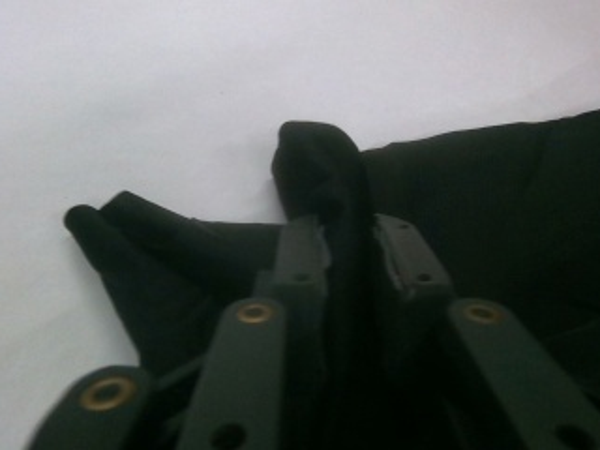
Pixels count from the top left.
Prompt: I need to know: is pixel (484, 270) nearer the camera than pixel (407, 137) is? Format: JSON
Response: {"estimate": true}

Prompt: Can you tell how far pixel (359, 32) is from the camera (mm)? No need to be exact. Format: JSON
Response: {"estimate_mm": 176}

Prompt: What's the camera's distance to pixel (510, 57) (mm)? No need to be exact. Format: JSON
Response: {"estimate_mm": 199}

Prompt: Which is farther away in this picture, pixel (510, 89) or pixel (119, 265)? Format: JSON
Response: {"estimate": "pixel (510, 89)"}

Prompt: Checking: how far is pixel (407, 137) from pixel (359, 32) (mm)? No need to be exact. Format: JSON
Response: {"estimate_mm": 58}

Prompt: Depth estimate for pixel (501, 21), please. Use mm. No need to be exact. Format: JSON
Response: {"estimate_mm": 214}

